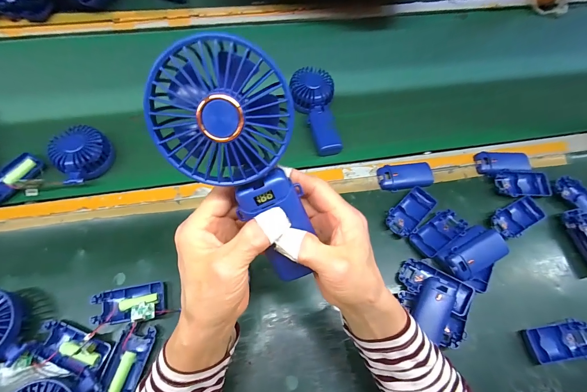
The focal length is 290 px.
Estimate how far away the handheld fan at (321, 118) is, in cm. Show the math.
Endpoints: (306, 66), (331, 155)
Actual size ≈ 16.7 cm
Size in the image = √((331 − 306)² + (155 − 66)²) = 92 px
Distance = focal length × actual size ÷ size in the image = 290 × 16.7 ÷ 92 = 52.6 cm
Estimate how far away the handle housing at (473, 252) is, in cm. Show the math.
Endpoints: (448, 270), (500, 234)
Actual size ≈ 9.5 cm
Size in the image = √((500 − 448)² + (270 − 234)²) = 63 px
Distance = focal length × actual size ÷ size in the image = 290 × 9.5 ÷ 63 = 43.7 cm
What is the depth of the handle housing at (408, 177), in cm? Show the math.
Endpoints: (377, 179), (433, 175)
Actual size ≈ 9.7 cm
Size in the image = √((433 − 377)² + (179 − 175)²) = 56 px
Distance = focal length × actual size ÷ size in the image = 290 × 9.7 ÷ 56 = 50.2 cm
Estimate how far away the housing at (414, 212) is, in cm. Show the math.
Endpoints: (427, 192), (391, 231)
Actual size ≈ 8.8 cm
Size in the image = √((427 − 391)² + (231 − 192)²) = 53 px
Distance = focal length × actual size ÷ size in the image = 290 × 8.8 ÷ 53 = 48.2 cm
